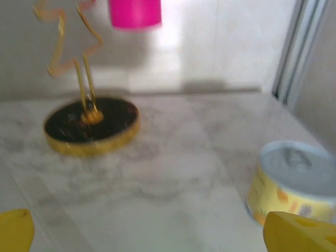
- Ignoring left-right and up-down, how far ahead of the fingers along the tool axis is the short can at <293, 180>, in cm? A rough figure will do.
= 10
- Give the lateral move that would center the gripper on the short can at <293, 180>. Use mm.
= right 126
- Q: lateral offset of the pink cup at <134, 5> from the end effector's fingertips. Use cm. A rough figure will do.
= left 2
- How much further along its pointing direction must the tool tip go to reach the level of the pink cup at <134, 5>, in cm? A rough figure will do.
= 31
